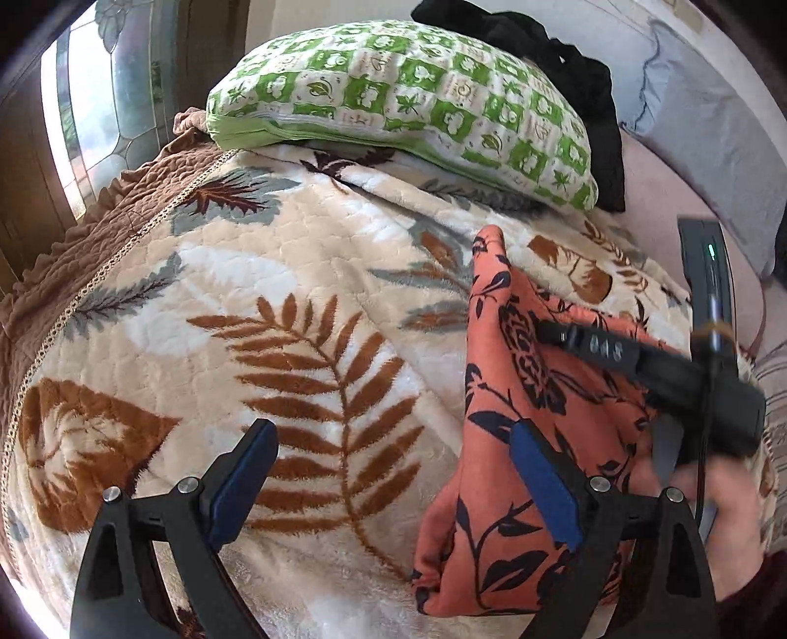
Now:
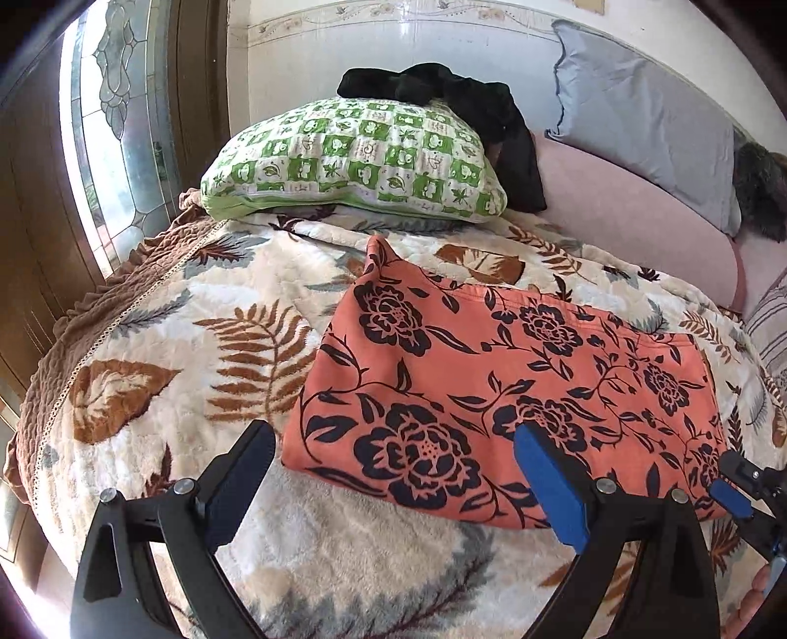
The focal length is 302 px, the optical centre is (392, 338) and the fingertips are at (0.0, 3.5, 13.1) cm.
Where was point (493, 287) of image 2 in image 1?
[597, 311]
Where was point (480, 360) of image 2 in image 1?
[604, 416]
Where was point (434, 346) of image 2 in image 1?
[569, 401]
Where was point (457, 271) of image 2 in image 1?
[562, 283]
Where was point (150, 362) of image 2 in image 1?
[123, 396]
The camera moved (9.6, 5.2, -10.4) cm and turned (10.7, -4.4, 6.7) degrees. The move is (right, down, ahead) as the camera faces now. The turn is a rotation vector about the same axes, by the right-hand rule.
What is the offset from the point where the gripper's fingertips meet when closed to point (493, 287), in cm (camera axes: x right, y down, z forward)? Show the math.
In image 1: (597, 311)
Lens distortion: too large to triangulate
Estimated depth: about 31.4 cm
Right of the camera: about 11.0 cm
Down from the camera: about -5.6 cm
From the fingertips = (right, down, depth) - fingertips = (11.0, -5.6, 31.4) - (0.0, 3.5, 13.1) = (11.0, -9.1, 18.3) cm
Is that point where the fingertips would close? no
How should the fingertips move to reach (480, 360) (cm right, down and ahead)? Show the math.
In image 1: (604, 416)
Lens distortion: too large to triangulate
Estimated depth: about 24.5 cm
Right of the camera: about 7.4 cm
Down from the camera: about 1.9 cm
From the fingertips = (right, down, depth) - fingertips = (7.4, 1.9, 24.5) - (0.0, 3.5, 13.1) = (7.4, -1.6, 11.4) cm
Is that point where the fingertips would close? no
